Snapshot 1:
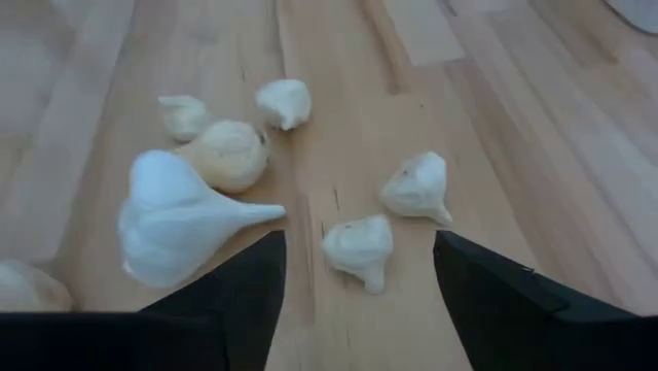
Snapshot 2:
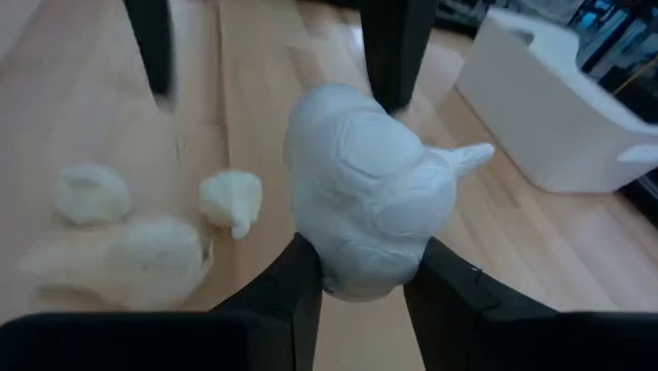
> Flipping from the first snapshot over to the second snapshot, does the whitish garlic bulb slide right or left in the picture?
left
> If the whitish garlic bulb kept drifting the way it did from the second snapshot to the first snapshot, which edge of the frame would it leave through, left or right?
right
